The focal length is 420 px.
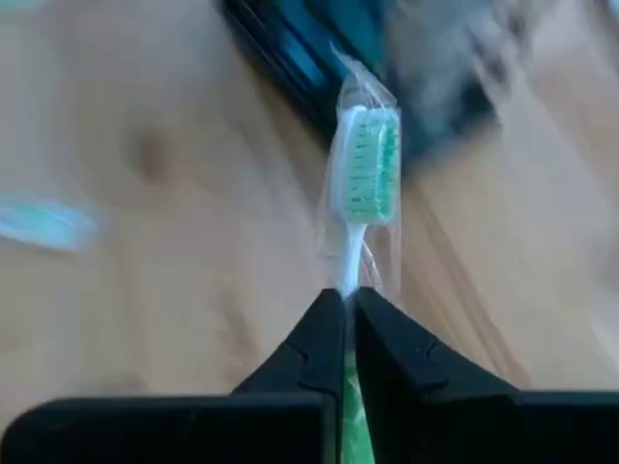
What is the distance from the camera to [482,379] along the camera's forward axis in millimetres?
61

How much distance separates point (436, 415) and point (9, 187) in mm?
239

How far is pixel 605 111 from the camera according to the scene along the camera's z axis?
20.2 cm

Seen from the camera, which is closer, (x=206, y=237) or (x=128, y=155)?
(x=206, y=237)

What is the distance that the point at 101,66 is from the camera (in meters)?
0.24

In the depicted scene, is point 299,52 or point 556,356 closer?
point 556,356

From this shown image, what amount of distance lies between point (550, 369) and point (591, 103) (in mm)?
133

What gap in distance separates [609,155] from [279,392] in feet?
0.68

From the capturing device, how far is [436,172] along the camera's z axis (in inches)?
7.78

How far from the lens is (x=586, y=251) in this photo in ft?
0.58

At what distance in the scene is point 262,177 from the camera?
204mm

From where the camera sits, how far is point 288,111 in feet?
0.71

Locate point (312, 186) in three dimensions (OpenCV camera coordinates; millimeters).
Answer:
(2, -22, 200)

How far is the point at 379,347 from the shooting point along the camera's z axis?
0.07 meters

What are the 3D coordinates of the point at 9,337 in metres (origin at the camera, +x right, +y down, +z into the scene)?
(-0.133, 0.047, 0.184)

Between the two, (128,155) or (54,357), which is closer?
(54,357)

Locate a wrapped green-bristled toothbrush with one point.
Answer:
(364, 155)

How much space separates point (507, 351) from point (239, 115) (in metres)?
0.17
